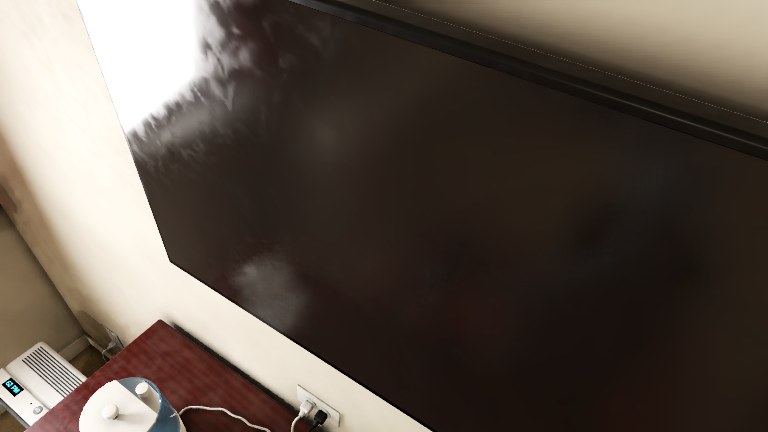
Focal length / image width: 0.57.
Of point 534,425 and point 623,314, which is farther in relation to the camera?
point 534,425

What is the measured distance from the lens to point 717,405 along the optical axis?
36.0cm

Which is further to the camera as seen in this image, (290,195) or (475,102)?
(290,195)

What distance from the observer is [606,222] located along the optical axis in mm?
321

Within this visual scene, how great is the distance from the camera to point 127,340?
1.724 metres

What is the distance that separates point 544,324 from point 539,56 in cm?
23.8

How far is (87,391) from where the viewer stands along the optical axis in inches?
42.80

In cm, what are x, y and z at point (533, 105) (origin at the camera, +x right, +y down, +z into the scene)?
(10.0, -7.4, 30.1)

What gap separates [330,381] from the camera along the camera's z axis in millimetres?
905

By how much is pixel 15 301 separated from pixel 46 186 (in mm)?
906

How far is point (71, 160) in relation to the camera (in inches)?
38.29

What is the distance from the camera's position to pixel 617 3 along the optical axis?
296 mm

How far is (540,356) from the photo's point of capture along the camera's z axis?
439mm

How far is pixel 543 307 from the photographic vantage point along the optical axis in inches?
15.75

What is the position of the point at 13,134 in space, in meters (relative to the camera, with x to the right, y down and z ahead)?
(-0.888, -0.195, 1.077)

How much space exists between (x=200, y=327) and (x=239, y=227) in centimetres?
66.3

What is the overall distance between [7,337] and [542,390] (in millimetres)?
2146

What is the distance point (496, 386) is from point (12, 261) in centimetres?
191.4

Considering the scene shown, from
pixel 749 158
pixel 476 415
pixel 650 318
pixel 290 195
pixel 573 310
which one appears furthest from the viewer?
pixel 476 415

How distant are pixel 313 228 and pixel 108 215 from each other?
767mm

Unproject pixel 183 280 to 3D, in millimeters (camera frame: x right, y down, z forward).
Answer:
(-457, 147, 1025)

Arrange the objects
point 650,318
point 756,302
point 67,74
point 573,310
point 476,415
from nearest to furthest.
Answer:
point 756,302 < point 650,318 < point 573,310 < point 476,415 < point 67,74
